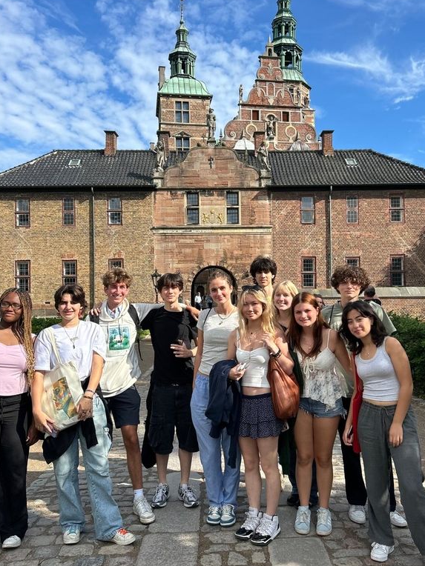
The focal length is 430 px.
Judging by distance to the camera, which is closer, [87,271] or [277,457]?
[277,457]

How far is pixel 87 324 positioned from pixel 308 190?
23.3 meters

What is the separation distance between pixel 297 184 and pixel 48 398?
23277 mm

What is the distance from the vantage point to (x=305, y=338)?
3.85 meters

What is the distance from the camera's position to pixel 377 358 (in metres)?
3.30

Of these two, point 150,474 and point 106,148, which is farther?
point 106,148

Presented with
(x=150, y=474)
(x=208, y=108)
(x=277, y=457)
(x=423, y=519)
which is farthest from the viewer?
(x=208, y=108)

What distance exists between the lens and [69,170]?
26.4 m

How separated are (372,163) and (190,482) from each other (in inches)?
1024

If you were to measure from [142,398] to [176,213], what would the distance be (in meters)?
17.2

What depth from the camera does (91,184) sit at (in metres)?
25.0

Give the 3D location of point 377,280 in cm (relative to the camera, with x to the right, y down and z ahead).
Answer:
(975, -16, 2511)

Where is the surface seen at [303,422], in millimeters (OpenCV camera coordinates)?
(793, 1213, 3719)

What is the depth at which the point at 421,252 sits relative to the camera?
25046 mm

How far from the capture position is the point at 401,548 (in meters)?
3.42

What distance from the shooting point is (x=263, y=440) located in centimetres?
366

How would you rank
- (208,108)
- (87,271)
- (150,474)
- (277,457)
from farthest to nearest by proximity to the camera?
1. (208,108)
2. (87,271)
3. (150,474)
4. (277,457)

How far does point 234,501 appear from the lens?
13.4 feet

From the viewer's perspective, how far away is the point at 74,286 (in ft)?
13.0

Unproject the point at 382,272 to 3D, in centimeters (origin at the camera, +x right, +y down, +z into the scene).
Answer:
(1001, -64, 2510)

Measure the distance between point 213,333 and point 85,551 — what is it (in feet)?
6.74

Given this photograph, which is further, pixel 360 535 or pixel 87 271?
pixel 87 271

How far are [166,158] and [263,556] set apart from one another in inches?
1037
